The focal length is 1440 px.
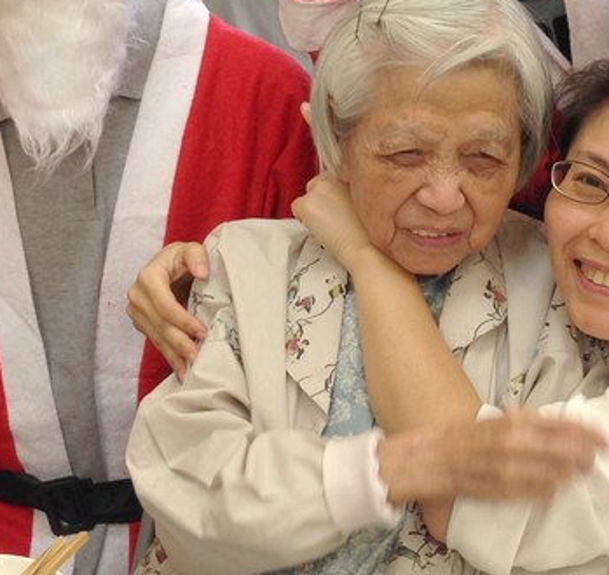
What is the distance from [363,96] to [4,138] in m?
0.52

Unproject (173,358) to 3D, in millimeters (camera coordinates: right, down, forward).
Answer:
(-138, 74, 1537)

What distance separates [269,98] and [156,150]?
16 centimetres

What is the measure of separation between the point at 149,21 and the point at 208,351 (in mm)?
524

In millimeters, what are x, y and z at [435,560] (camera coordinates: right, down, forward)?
(128, 266, 1418)

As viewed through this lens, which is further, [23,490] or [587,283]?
[23,490]

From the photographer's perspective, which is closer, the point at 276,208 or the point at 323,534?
the point at 323,534

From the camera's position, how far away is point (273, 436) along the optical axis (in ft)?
4.51

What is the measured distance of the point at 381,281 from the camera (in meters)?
1.48

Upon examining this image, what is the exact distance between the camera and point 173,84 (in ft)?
5.90

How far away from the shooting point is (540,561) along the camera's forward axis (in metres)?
1.30

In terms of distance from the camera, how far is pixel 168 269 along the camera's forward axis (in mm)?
1602

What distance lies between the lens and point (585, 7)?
1596 mm

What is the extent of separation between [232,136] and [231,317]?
347 mm

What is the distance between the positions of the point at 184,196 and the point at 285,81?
203mm

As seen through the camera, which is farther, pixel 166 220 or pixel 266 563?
pixel 166 220

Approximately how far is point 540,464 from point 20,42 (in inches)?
33.8

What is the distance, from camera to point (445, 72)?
4.78 feet

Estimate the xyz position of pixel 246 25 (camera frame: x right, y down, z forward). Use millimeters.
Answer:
(-97, -441, 2404)

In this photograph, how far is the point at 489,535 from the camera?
130 cm

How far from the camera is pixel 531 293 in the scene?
4.91 ft
